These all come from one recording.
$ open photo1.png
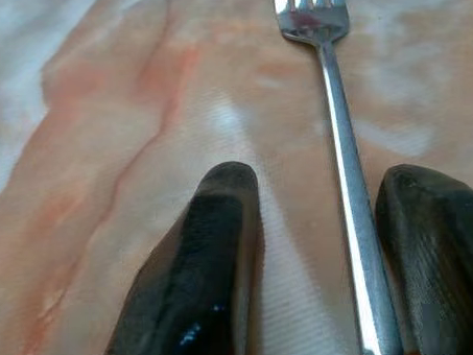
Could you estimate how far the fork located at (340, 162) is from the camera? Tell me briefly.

It's about 108 mm away.

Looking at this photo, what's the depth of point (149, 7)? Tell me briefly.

165 mm.

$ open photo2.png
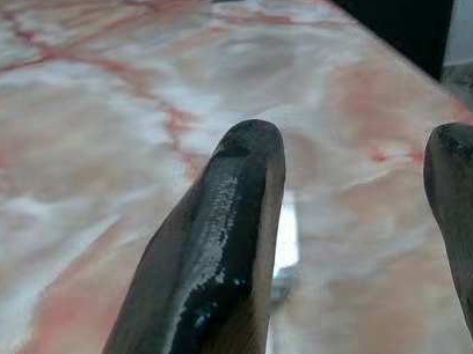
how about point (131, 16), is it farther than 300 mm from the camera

Yes.

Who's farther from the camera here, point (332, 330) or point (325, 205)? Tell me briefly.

Point (325, 205) is the farther one.

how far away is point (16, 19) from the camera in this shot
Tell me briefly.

Close to 554 mm.

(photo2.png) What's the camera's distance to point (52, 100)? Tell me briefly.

Roughly 354 mm.

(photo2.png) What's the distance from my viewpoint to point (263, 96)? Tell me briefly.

Roughly 326 mm from the viewpoint.

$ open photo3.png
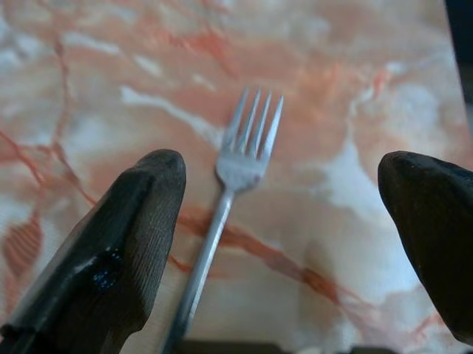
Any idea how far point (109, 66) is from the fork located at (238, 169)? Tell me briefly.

~103 mm

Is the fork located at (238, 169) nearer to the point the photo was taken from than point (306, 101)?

Yes.

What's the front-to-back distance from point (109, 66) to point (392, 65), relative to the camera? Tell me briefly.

Roughly 27 mm farther from the camera.

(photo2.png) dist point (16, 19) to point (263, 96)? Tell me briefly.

It's about 376 mm.

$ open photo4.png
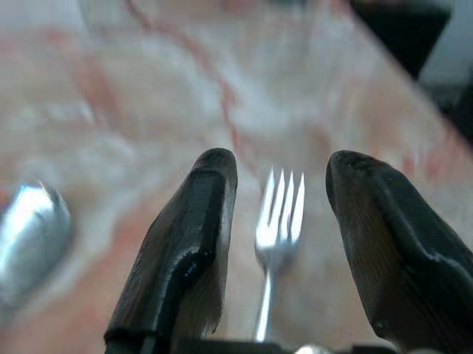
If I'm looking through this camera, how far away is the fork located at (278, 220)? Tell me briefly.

Depth: 161 mm.

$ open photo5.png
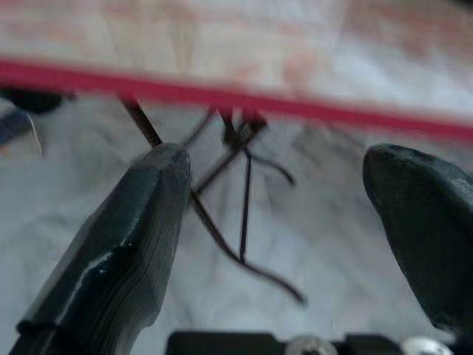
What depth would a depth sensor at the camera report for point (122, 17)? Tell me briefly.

237 mm.

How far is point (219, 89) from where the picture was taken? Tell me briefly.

173 mm.

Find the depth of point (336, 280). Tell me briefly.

It's 887 mm away.

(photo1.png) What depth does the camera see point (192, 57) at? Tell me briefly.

I'd estimate 146 mm.

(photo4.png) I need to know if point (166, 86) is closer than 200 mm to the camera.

No.

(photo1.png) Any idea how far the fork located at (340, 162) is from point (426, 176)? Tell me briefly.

Around 22 mm, point to point.

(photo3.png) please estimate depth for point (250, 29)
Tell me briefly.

Looks like 207 mm.

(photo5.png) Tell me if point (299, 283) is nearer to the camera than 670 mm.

No.

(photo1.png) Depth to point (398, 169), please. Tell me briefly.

Depth: 102 mm.

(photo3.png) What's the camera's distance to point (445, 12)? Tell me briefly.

The camera is 246 mm from point (445, 12).

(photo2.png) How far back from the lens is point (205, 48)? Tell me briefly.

The camera is 414 mm from point (205, 48).

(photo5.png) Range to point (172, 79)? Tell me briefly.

About 172 mm from the camera.

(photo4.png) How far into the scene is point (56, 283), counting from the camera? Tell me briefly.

The camera is 136 mm from point (56, 283).

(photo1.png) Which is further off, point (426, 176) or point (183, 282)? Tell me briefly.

It would be point (426, 176).

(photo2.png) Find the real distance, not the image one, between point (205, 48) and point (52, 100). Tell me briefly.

I'd say 135 mm.

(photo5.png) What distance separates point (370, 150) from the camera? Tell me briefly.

Looks like 96 mm.

